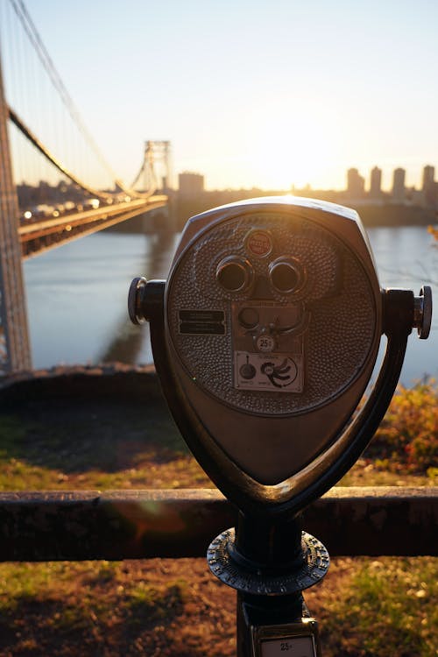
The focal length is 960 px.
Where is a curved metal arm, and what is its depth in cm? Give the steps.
Location: (320, 465)
Edge pixels: (183, 436), (391, 397)
Span in the image = √((391 − 183)² + (436 − 397)²) = 212 px
True span ≈ 34.9 cm
Distance from the camera = focal length × true span ÷ span in the image = 960 × 34.9 ÷ 212 = 158.0 cm
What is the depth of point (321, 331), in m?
1.556
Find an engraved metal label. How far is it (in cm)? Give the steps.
Location: (268, 371)
Edge pixels: (234, 369), (302, 375)
Span in the image = √((302 − 234)² + (375 − 369)²) = 68 px
True span ≈ 11.2 cm
Distance from the camera = focal length × true span ÷ span in the image = 960 × 11.2 ÷ 68 = 158.1 cm
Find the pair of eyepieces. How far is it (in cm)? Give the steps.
Location: (244, 274)
Edge pixels: (216, 273), (304, 276)
Span in the image = √((304 − 216)² + (276 − 273)²) = 88 px
True span ≈ 14.0 cm
Distance from the camera = focal length × true span ÷ span in the image = 960 × 14.0 ÷ 88 = 152.7 cm
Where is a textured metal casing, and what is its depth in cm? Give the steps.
Location: (307, 344)
Edge pixels: (267, 483), (283, 197)
Span in the image = √((283 − 267)² + (483 − 197)²) = 286 px
True span ≈ 46.9 cm
Distance from the camera = focal length × true span ÷ span in the image = 960 × 46.9 ÷ 286 = 157.4 cm
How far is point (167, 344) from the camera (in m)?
1.645
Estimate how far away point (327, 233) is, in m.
1.527
